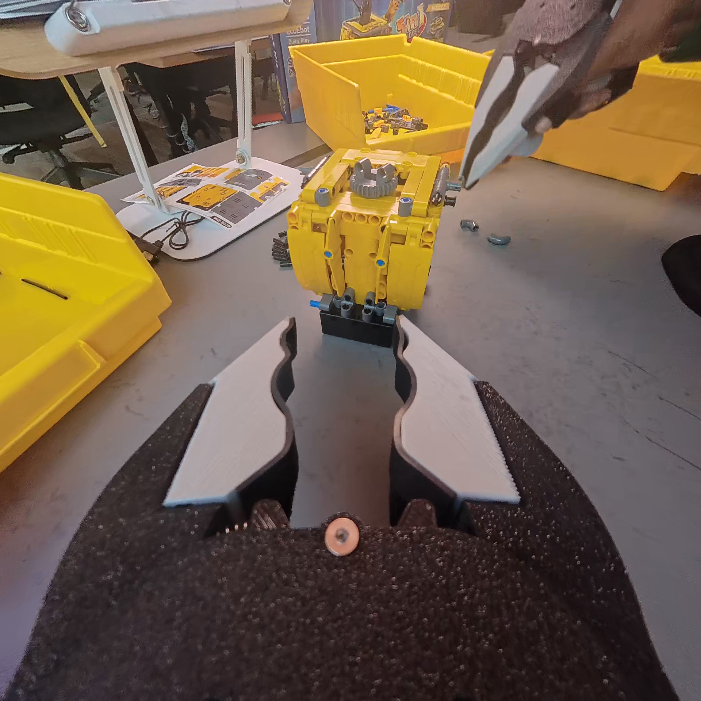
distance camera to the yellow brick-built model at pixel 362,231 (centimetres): 17.5
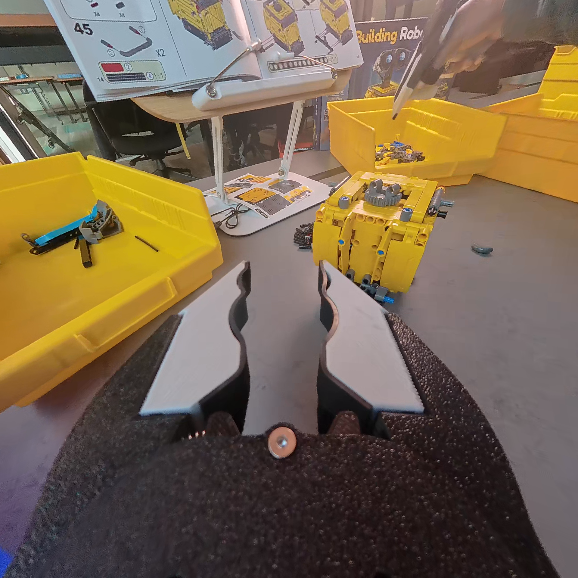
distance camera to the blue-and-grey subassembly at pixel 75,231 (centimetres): 35.8
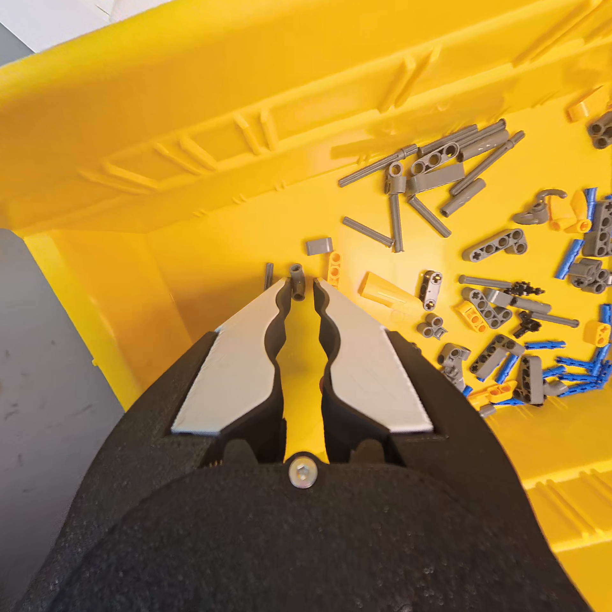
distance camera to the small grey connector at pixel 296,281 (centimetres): 14.6
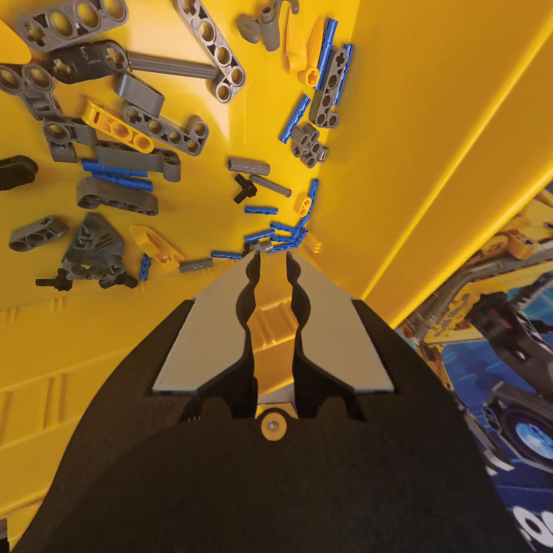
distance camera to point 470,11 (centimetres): 7.3
